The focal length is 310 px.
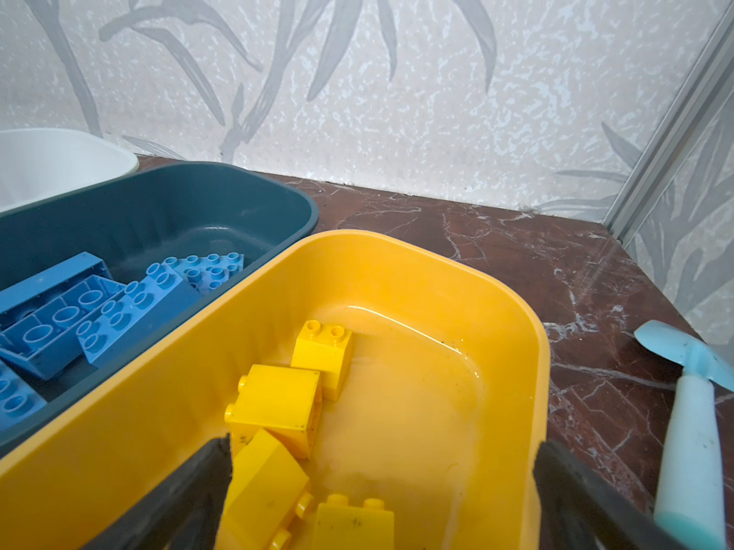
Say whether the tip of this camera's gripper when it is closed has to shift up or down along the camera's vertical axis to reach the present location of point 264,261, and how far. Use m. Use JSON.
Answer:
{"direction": "up", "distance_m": 0.059}

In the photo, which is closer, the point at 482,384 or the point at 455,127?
the point at 482,384

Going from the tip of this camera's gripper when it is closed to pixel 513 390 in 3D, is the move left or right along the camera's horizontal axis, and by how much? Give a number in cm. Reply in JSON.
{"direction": "right", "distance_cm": 7.9}

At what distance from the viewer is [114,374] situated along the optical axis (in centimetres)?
12.8

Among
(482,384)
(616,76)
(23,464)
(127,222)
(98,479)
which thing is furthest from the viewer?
(616,76)

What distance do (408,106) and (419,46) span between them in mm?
63

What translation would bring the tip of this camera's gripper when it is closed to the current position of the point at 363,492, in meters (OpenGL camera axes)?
(-0.004, -0.053, -0.065)

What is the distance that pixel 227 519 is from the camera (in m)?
0.12

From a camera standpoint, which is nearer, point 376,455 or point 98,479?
point 98,479

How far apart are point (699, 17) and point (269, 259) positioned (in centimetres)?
52.0

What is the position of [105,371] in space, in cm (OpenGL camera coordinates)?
(-10.4, -3.6, -12.7)

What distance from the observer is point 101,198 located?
240mm

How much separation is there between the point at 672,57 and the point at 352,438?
524mm

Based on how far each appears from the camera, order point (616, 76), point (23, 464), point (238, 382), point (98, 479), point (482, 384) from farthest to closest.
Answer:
point (616, 76) → point (482, 384) → point (238, 382) → point (98, 479) → point (23, 464)

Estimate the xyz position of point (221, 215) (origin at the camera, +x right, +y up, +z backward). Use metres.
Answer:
(-0.143, 0.055, -0.312)

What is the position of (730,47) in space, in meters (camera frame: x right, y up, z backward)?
(0.391, 0.229, -0.320)

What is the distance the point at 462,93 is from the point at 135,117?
1.561 ft

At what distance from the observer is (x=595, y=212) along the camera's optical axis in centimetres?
46.1

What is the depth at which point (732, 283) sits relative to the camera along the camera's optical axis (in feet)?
1.01

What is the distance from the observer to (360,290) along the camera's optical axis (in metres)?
0.25

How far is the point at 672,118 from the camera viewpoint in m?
0.37

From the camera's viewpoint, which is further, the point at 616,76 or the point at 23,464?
the point at 616,76

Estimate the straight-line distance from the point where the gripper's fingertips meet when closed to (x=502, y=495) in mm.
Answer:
68

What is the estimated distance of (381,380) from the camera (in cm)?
20.7

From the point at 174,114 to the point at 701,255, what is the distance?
70.9cm

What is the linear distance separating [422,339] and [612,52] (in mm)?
406

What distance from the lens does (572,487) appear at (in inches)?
2.87
